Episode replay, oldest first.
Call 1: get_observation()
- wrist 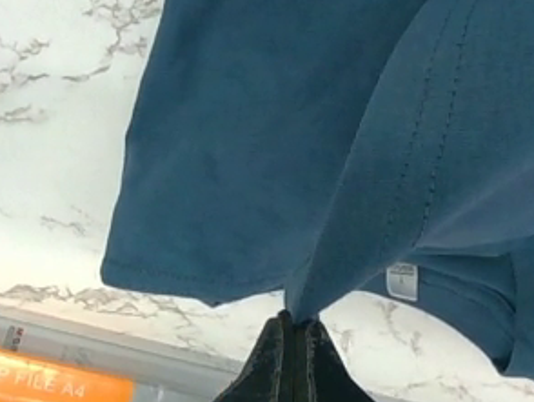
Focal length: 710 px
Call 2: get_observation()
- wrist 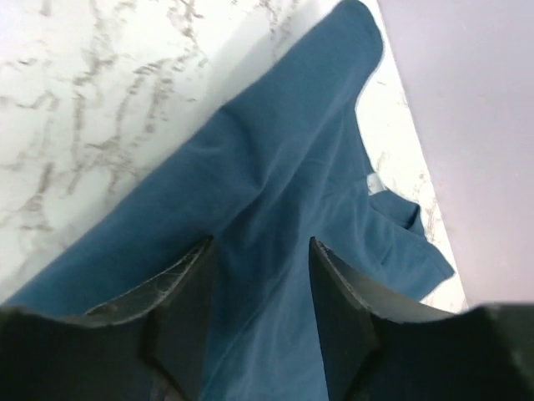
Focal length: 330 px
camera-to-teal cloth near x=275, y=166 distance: 0.156 m.
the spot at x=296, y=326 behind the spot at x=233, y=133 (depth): 0.045 m.
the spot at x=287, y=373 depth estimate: 0.190 m.
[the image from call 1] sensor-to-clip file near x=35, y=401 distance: 0.321 m.
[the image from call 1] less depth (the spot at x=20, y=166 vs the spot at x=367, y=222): The spot at x=367, y=222.
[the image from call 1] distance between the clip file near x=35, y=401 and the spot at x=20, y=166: 0.111 m.
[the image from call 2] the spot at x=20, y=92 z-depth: 0.105 m.
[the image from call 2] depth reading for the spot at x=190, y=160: 0.135 m.
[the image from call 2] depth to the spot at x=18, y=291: 0.107 m.
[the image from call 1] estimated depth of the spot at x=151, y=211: 0.262 m.
